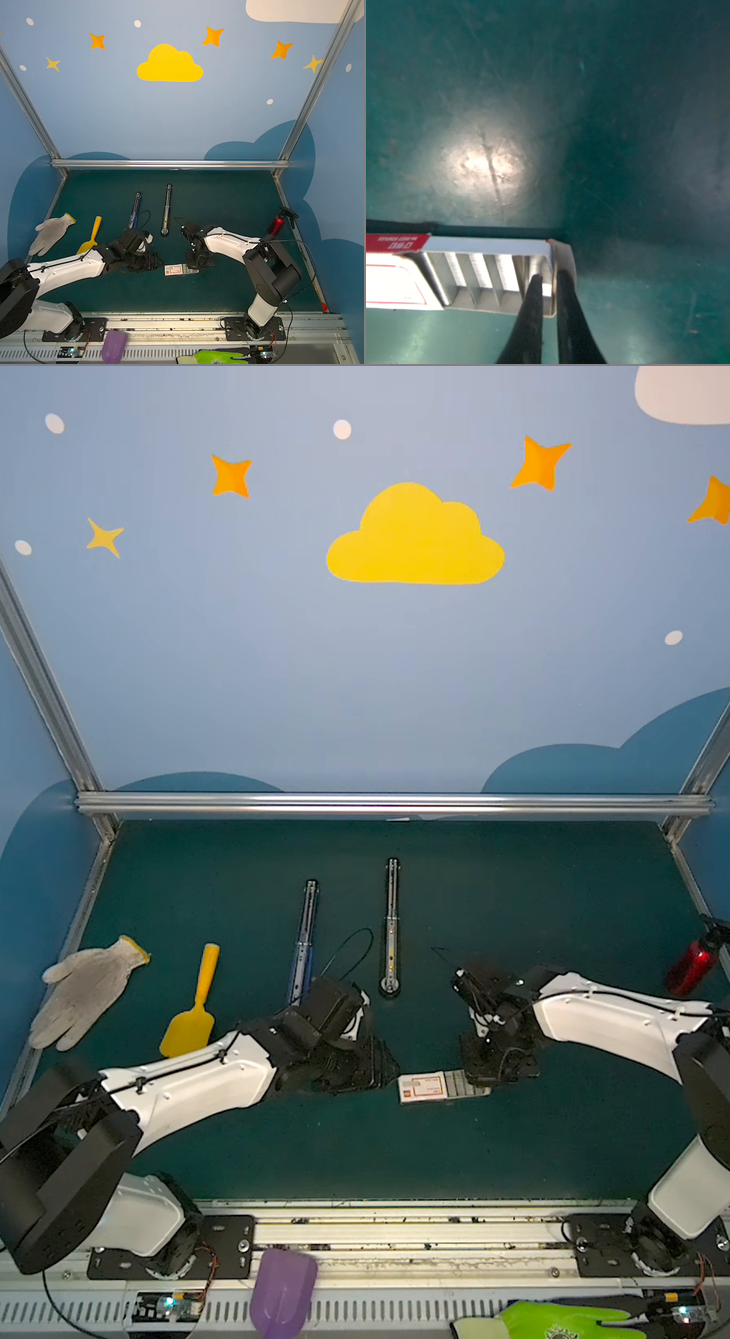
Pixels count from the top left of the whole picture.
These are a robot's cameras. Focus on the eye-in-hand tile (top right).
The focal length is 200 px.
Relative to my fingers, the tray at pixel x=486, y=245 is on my left.
